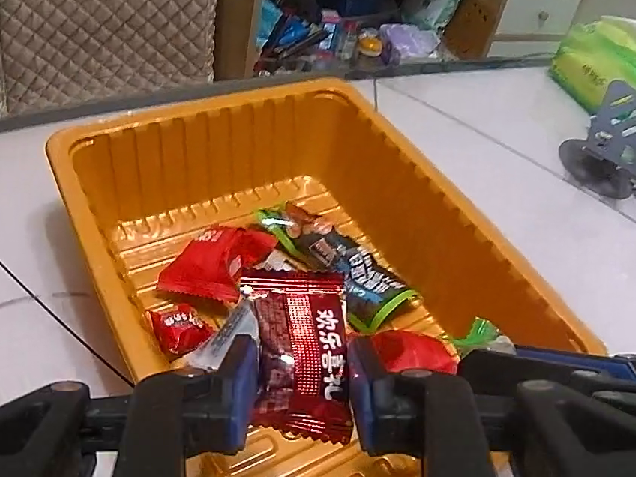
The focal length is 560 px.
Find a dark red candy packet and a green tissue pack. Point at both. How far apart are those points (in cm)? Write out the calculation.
Dark red candy packet: at (301, 338), depth ≈ 15.9 cm
Green tissue pack: at (620, 64), depth ≈ 54.7 cm
Offset in the image plane ≈ 41.0 cm
Depth offset = 54.7 - 15.9 = 38.8 cm
Total distance = √(offset in the image plane² + depth offset²) = √(41.0² + 38.8²) = 56.4 cm
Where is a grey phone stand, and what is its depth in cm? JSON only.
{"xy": [616, 147], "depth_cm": 45.9}
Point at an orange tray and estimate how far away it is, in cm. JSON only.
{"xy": [395, 158], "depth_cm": 35.9}
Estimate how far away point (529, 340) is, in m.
0.29
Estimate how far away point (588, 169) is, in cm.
50.8
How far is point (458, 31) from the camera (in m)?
1.26
